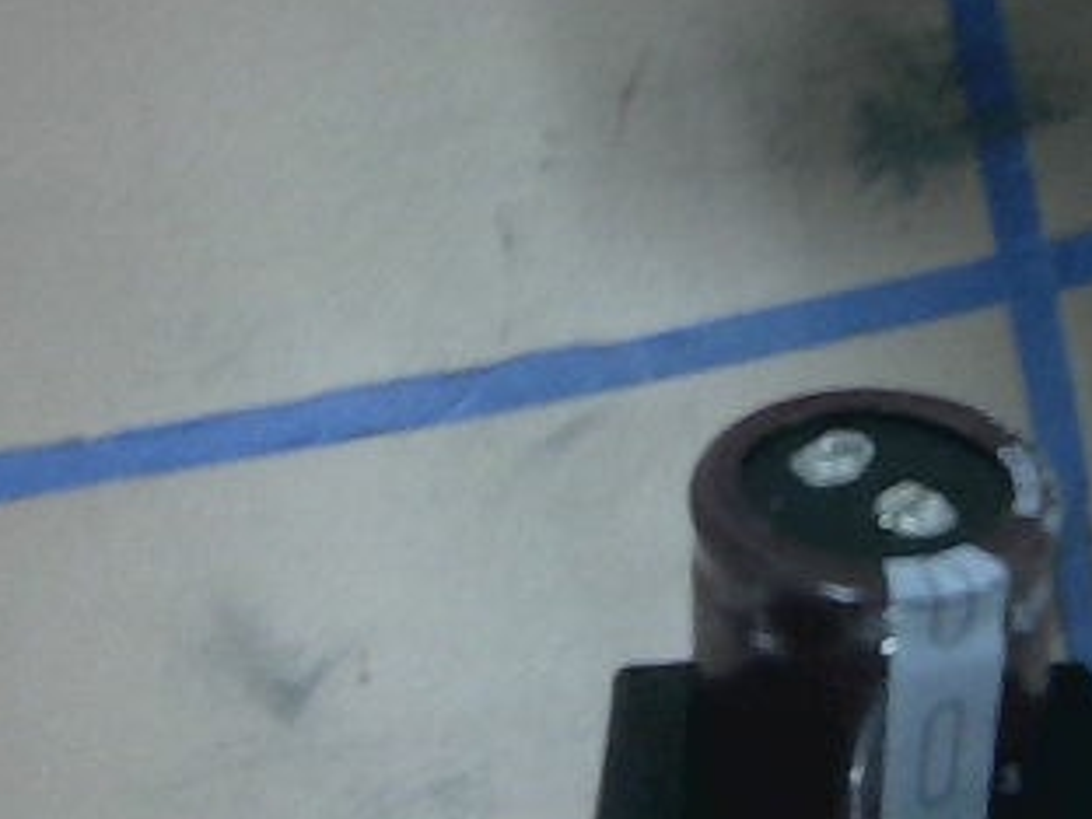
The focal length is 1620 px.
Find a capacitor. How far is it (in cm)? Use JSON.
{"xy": [873, 572], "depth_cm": 12.8}
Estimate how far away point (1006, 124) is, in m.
0.323
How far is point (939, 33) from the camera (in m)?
0.321
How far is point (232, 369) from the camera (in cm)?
32.8
